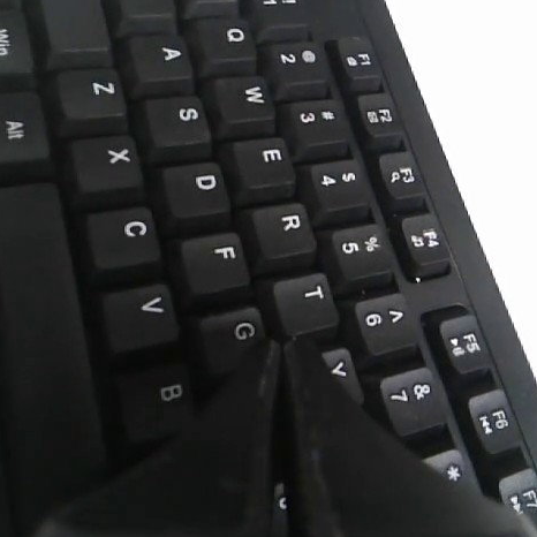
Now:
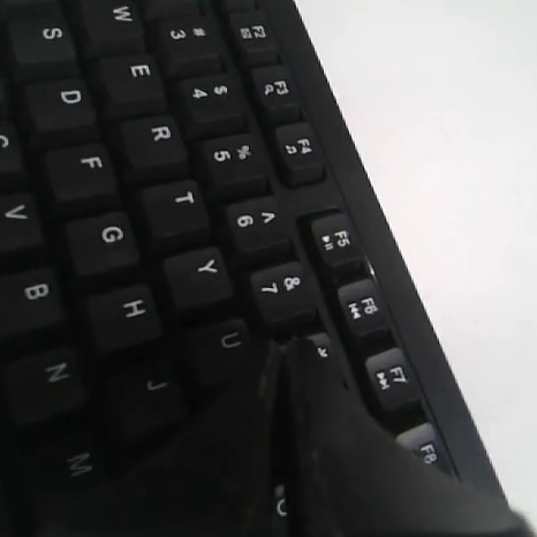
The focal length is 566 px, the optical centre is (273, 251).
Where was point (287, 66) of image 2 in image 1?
[411, 152]
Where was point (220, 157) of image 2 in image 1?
[348, 249]
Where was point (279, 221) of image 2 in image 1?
[407, 321]
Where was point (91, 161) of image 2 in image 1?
[223, 252]
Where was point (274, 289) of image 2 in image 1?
[404, 397]
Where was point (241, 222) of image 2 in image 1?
[369, 321]
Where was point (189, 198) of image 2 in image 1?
[318, 294]
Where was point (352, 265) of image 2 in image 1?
[480, 372]
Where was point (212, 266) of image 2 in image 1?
[341, 369]
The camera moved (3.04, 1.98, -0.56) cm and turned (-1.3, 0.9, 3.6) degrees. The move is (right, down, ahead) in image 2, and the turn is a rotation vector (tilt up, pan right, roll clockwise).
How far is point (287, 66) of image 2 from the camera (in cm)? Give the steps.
In image 1: (411, 152)
Lens distortion: small
Without the rotation = (411, 152) rotated by (1.3, -0.9, -3.6) degrees = (395, 131)
Disparity in x = 395 - 287 = 108 px
Pixels from centre = 395 - 273 = 122 px
Depth = (focal length * move right - pixels from centre * move ahead) / disparity = (566 * 3.04 - 122 * (-0.56)) / 108 = (1720.64 - (-68.32)) / 108 = 1788.96 / 108 = 16.6 cm
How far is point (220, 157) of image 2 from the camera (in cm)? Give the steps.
In image 1: (348, 249)
Lens distortion: small
Without the rotation = (348, 249) rotated by (1.3, -0.9, -3.6) degrees = (338, 232)
Disparity in x = 338 - 220 = 118 px
Pixels from centre = 338 - 273 = 65 px
Depth = (focal length * move right - pixels from centre * move ahead) / disparity = (566 * 3.04 - 65 * (-0.56)) / 118 = (1720.64 - (-36.4)) / 118 = 1757.04 / 118 = 14.9 cm
